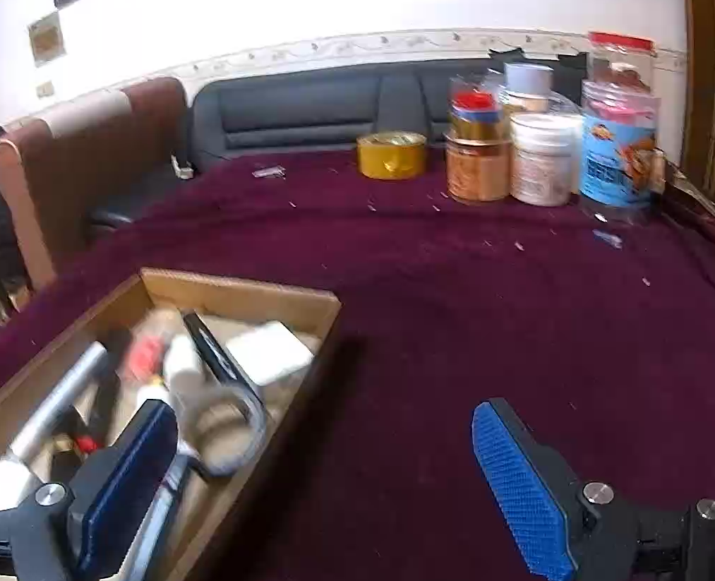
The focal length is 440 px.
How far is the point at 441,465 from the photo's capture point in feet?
0.750

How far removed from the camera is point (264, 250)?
0.464 meters

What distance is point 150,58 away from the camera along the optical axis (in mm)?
1683

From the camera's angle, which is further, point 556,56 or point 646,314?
point 556,56

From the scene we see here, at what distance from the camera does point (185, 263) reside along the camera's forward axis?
0.452 m

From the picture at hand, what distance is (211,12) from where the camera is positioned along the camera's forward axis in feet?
5.053

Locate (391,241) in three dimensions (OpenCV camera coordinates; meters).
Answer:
(0.036, -0.052, 0.461)

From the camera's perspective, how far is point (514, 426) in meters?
0.097

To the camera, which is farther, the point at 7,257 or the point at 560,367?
the point at 7,257

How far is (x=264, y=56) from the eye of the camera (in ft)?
5.331

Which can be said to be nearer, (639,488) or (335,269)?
(639,488)

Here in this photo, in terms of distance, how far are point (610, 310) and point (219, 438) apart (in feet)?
1.050

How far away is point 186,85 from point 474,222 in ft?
5.820

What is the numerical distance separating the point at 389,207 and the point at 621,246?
0.919ft

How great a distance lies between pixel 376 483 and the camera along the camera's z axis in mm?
222

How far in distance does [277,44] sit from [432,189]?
1409 mm

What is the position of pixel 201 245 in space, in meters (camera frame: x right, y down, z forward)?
(-0.182, -0.053, 0.486)

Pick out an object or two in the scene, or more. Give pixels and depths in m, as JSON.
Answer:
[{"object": "white block", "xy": [275, 349], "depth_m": 0.286}, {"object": "sofa", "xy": [317, 112], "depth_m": 1.490}, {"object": "maroon tablecloth", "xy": [557, 352], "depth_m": 0.295}, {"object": "tape roll", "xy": [226, 423], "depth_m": 0.259}, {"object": "shallow cardboard tray", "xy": [240, 289], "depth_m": 0.326}, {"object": "silver tube", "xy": [63, 394], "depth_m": 0.268}]
